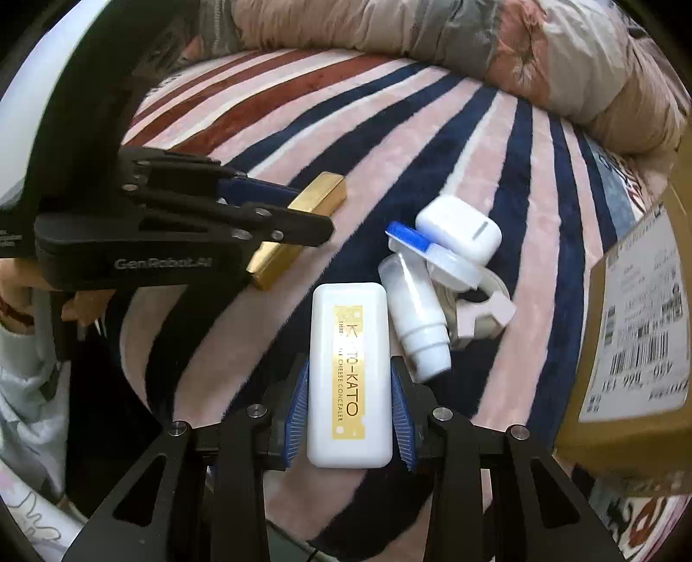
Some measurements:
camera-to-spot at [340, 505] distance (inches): 3.7
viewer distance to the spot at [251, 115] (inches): 9.2
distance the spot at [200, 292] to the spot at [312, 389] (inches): 3.6
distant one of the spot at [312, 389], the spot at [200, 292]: spot at [200, 292]
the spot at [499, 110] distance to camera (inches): 10.7
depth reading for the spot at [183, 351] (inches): 4.9
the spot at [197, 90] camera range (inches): 11.9
